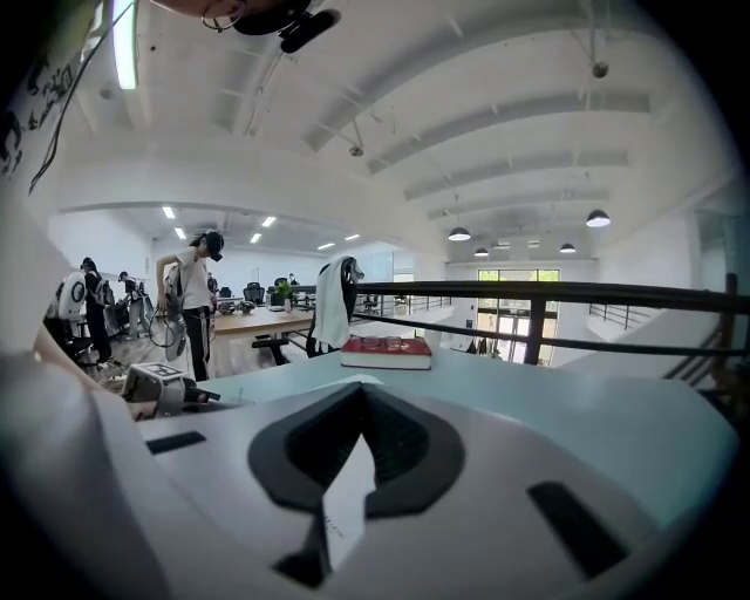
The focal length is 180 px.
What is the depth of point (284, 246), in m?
5.784
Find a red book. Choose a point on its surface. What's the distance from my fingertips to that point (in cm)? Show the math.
Where the fingertips would meet: at (356, 380), depth ~ 10.7 cm
Red book: at (410, 355), depth ~ 48.3 cm
Ahead = object depth - fingertip depth = 48.3 - 10.7 = 37.6 cm
Right of the fingertips ~ 13.0 cm
Down from the fingertips ~ 11.4 cm
Total distance = sqrt(ahead**2 + right**2 + down**2) = sqrt(37.6**2 + 13.0**2 + 11.4**2) = 41.4 cm
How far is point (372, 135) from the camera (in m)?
2.619
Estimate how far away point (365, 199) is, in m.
3.882
